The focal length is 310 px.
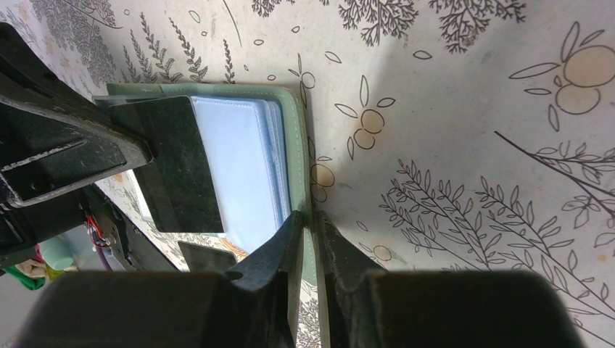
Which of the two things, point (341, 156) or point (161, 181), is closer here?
point (341, 156)

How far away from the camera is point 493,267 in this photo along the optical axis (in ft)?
0.359

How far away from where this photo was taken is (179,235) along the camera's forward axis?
0.268 m

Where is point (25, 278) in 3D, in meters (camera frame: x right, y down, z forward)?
(-0.703, 0.250, 0.766)

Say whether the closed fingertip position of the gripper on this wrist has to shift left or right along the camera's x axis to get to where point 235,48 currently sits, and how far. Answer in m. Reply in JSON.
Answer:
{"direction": "left", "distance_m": 0.034}

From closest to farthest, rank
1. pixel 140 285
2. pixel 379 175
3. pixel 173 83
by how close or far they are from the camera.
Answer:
pixel 140 285 < pixel 379 175 < pixel 173 83

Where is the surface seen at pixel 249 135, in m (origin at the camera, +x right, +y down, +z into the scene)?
(-0.028, -0.020, 0.145)

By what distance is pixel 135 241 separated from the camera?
0.355 m

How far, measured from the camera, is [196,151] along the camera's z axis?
177 mm

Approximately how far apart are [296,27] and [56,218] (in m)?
0.397

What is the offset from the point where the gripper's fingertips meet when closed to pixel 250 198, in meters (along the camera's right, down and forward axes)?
(-0.031, -0.007, 0.016)

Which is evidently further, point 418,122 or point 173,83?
point 173,83

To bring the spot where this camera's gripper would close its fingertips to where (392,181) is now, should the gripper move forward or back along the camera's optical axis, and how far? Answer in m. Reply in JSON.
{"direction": "back", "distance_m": 0.029}

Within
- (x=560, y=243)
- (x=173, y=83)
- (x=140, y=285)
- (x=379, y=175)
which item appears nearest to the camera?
(x=140, y=285)

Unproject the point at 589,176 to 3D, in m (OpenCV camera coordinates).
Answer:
(0.075, 0.000, 0.083)

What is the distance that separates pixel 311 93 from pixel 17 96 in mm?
159

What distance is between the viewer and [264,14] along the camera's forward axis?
127mm

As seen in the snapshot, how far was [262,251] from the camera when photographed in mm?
93

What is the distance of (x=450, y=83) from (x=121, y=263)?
478 millimetres

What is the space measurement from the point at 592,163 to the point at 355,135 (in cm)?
7.1

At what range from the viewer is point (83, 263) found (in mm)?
641

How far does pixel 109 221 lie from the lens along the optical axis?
36.0cm

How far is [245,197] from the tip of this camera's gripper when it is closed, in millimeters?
39

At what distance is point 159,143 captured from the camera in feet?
0.596

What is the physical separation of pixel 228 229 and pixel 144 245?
0.202 m

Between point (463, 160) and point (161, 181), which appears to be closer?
point (463, 160)

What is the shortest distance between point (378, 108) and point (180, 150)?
12.0cm
